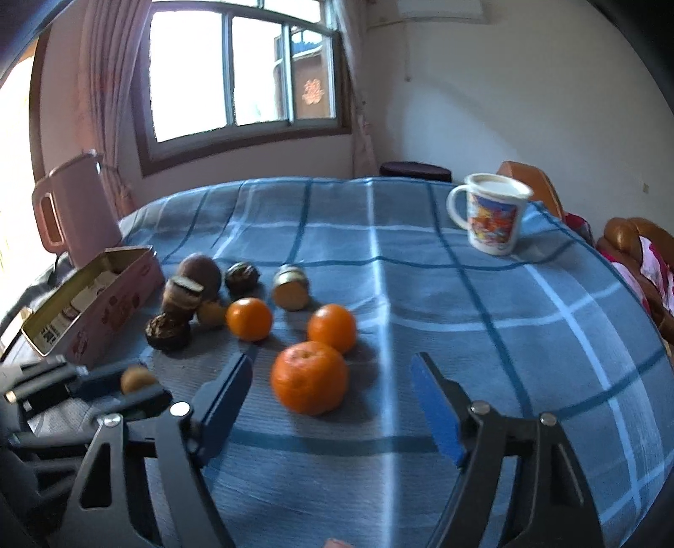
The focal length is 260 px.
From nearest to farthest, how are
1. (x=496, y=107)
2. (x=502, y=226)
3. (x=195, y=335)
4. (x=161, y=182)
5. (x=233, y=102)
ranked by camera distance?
(x=195, y=335), (x=502, y=226), (x=161, y=182), (x=233, y=102), (x=496, y=107)

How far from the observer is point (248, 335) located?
19.0cm

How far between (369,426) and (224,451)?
3.55 inches

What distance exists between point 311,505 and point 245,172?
1.632 metres

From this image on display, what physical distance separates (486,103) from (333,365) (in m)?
2.538

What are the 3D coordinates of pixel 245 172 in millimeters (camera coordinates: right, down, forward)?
(-512, -711, 1414)

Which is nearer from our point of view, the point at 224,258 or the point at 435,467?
the point at 435,467

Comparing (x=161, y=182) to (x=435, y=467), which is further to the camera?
(x=161, y=182)

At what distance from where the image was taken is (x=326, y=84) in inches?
71.04

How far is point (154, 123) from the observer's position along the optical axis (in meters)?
0.852

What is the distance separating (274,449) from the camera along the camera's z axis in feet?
0.418

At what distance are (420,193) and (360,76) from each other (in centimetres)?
225.1

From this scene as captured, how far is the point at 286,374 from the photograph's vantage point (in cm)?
13.9

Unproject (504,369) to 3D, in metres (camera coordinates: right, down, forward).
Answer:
(0.136, 0.063, 0.159)

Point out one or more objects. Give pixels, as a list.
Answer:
- window (236, 71)

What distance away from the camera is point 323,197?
407mm

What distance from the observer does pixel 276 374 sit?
0.144m

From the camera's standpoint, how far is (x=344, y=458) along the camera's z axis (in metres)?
0.122
